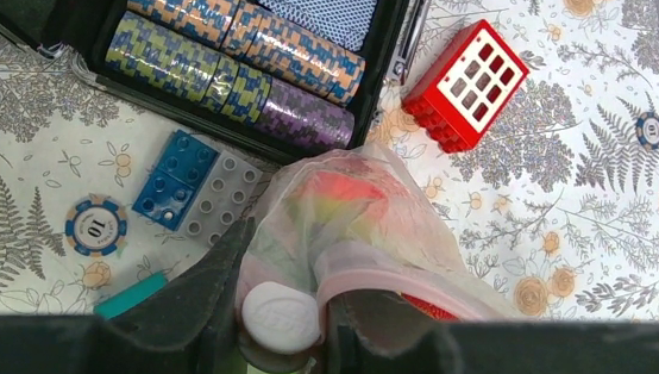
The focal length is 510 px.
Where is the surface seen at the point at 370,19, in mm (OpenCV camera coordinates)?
(32, -133, 407)

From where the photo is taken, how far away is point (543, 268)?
493 mm

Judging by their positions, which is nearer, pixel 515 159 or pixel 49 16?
pixel 49 16

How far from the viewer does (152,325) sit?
72 mm

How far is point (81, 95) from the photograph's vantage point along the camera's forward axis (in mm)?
339

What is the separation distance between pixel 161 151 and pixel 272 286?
0.918ft

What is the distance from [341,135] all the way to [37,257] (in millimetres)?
222

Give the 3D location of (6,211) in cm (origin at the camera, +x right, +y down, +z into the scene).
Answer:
(-21.2, 1.6, 31.8)

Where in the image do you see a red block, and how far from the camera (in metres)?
[465, 86], 0.427 metres

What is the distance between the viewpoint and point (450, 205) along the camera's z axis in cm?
45.6

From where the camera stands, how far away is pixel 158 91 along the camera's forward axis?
33.9 centimetres

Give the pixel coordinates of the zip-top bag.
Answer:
(377, 223)

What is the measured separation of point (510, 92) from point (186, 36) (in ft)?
0.90

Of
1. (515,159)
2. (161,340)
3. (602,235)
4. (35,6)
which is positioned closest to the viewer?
(161,340)

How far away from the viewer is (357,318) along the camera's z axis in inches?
3.15

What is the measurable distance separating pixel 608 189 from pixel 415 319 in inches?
20.61

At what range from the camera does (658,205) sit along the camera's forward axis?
1.834 ft

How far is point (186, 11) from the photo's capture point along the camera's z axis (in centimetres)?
32.7
